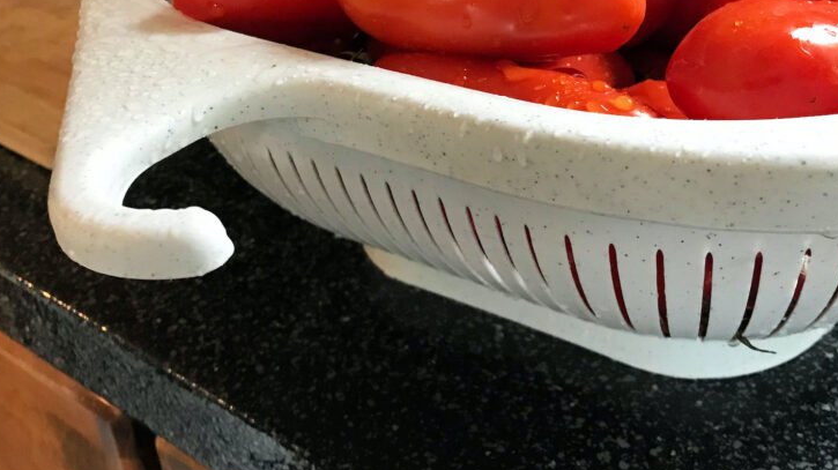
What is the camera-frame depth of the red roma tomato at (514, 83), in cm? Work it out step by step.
Edges: (376, 60), (656, 116)
Physical span across the line of sight ≈ 10.9 cm
Apparent span = sqrt((656 - 376)^2 + (116 - 60)^2) = 286 px
Focal length ≈ 990 px
Distance from the camera = focal length * physical span / apparent span = 990 * 10.9 / 286 = 37.7 cm
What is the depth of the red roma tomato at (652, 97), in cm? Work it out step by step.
Edges: (625, 89), (688, 117)
Physical span across the line of sight ≈ 2.8 cm
Apparent span = sqrt((688 - 625)^2 + (117 - 89)^2) = 69 px
Distance from the camera = focal length * physical span / apparent span = 990 * 2.8 / 69 = 40.2 cm
